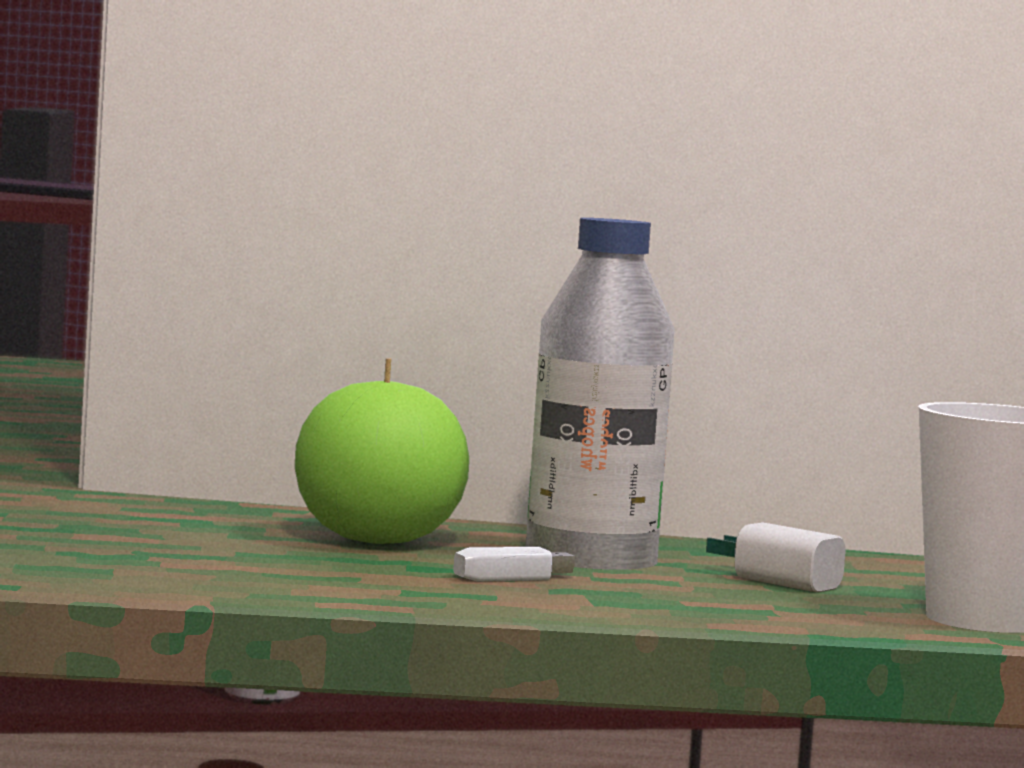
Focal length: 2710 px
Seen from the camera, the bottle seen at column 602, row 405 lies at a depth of 112 cm.
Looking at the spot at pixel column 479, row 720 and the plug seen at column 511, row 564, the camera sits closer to the plug seen at column 511, row 564.
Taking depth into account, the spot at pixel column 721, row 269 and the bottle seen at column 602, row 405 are 13 cm apart.
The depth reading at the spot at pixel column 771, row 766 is 398 cm.
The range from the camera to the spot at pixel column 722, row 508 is 123 cm.
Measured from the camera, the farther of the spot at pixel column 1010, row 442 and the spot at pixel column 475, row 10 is the spot at pixel column 475, row 10.
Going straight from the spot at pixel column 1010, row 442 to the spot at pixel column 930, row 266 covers 19 cm.
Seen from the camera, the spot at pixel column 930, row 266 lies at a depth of 121 cm.
